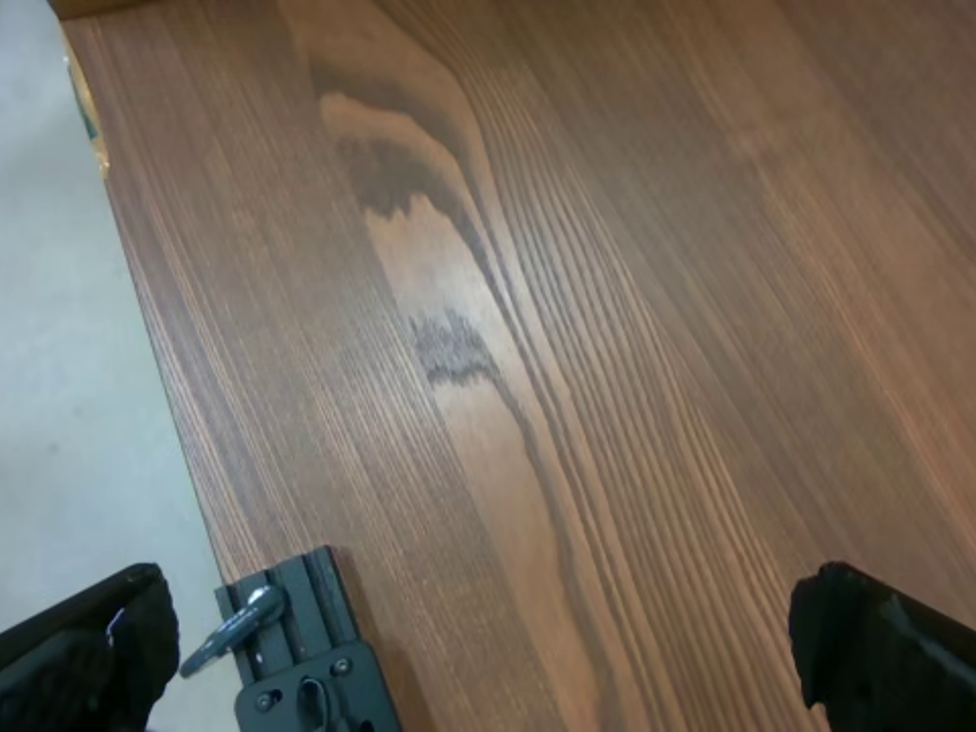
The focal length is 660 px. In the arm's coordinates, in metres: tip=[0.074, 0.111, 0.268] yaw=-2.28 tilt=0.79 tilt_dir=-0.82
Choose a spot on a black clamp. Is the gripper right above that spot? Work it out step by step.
Black clamp: at (303, 657)
Where the gripper would land: (432, 591)
Error right in the image ≈ -0.064 m
Error up in the image ≈ -0.033 m
Image right, in the arm's axes = (cos(yaw), sin(yaw)) = (cos(-2.28), sin(-2.28)) = (-0.651, -0.759)
Image up, in the arm's axes = (-sin(yaw), cos(yaw)) = (0.759, -0.651)
Move = error right × image right + error up × image up = -0.064 × (-0.651, -0.759) + (-0.033) × (0.759, -0.651) = (0.017, 0.070) m
Goal = tip + move = (0.074, 0.111) + (0.017, 0.070) = (0.091, 0.181) m
Length of the move = √(0.017² + 0.070²) = 0.072 m
Lined up (within 0.02 m)? 0.072 ≥ 0.02, so no
